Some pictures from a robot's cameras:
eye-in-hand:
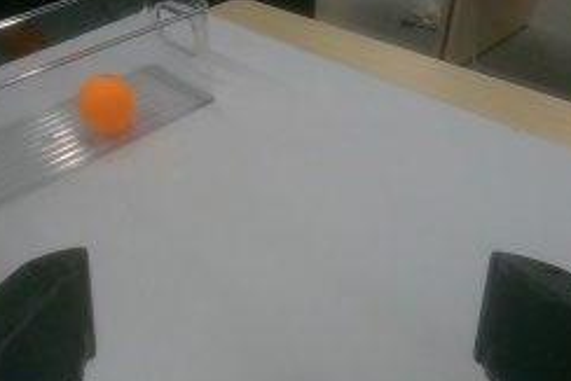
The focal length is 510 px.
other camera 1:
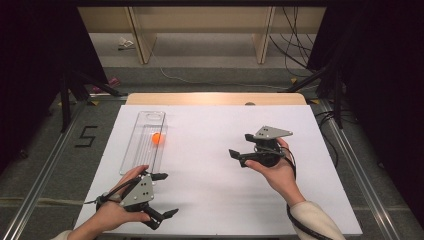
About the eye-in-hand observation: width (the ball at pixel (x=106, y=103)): 3.9 cm
